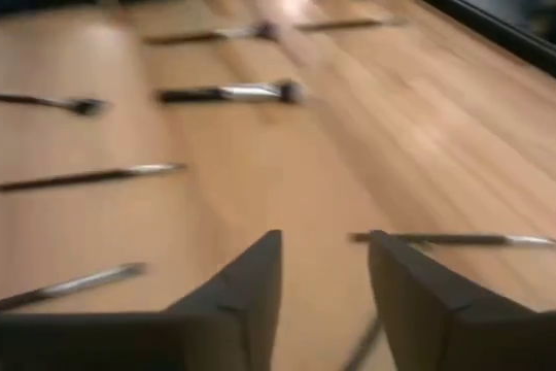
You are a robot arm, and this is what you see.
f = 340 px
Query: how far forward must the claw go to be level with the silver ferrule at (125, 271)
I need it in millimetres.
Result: Close to 79 millimetres.
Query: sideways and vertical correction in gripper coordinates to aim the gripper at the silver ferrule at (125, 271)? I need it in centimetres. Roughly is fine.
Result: Move 12 centimetres left and 7 centimetres down.
